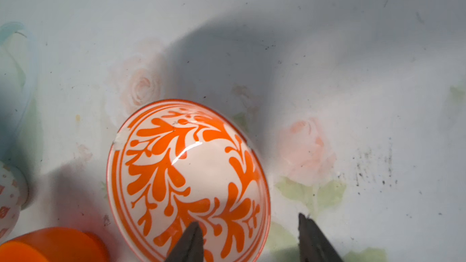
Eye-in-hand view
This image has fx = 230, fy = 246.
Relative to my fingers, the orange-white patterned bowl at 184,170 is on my left.
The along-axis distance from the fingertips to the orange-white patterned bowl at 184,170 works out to 8.5 centimetres.
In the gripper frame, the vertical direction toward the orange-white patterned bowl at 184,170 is down.
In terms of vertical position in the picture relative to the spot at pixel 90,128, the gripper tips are further down.
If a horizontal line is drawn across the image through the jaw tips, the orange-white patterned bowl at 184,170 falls above it.
